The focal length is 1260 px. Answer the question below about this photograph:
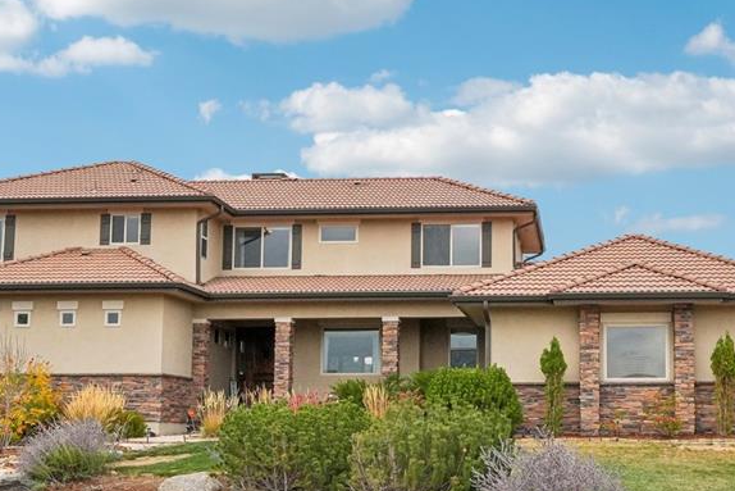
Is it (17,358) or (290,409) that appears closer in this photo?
(290,409)

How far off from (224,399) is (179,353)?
198cm

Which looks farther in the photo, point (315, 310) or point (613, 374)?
point (315, 310)

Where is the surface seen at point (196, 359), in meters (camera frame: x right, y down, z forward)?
(-4.69, 3.13, 35.33)

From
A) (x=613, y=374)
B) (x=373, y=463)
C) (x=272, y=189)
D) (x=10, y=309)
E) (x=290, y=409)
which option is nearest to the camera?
(x=373, y=463)

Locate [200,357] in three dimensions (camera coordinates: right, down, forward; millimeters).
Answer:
(-4597, 3066, 35382)

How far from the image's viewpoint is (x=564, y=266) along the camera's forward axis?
30.4 metres

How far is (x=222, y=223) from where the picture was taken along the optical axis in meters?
38.2

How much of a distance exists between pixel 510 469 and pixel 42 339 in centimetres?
1985

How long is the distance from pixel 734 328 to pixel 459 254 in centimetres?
1031

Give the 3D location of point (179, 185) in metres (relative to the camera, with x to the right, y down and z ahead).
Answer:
(-5.39, -1.74, 36.68)

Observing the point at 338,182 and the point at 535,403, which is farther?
the point at 338,182

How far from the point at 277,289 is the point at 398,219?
427cm

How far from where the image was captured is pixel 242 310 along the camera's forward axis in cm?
3588

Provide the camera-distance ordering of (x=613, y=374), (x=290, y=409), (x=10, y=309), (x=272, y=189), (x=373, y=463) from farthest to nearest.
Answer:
(x=272, y=189) → (x=10, y=309) → (x=613, y=374) → (x=290, y=409) → (x=373, y=463)

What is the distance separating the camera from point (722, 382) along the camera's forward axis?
27.8 metres

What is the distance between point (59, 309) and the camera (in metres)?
33.5

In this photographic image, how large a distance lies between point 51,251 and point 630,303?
1672 centimetres

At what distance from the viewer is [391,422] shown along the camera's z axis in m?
17.4

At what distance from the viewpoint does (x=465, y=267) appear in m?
36.9

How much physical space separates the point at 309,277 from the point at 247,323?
2.32 m

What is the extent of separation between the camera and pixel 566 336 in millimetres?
29097

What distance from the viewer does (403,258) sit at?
3716 centimetres
